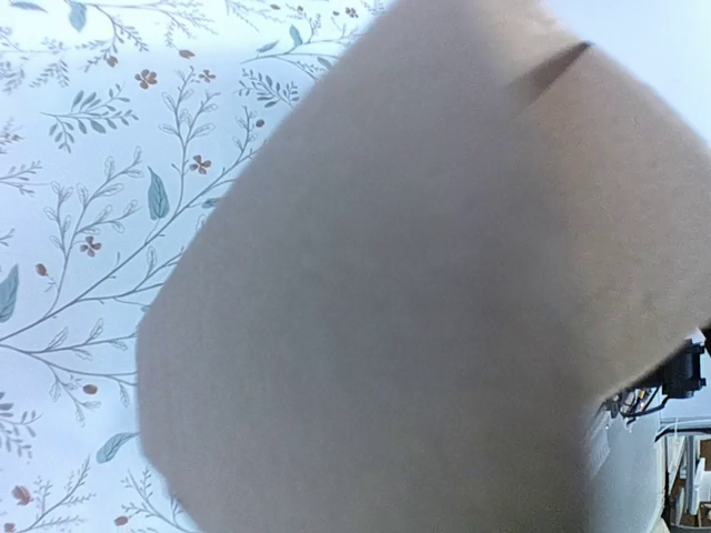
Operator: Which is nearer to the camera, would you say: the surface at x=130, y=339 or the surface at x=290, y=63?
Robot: Closer: the surface at x=130, y=339
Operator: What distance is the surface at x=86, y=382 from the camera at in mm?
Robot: It's 163 millimetres away.
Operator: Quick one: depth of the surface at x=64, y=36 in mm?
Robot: Its depth is about 187 millimetres.
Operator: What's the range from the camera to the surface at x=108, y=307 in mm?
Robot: Somewhere near 180 millimetres.
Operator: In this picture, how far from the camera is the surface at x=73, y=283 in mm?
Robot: The surface at x=73, y=283 sits about 172 millimetres away.
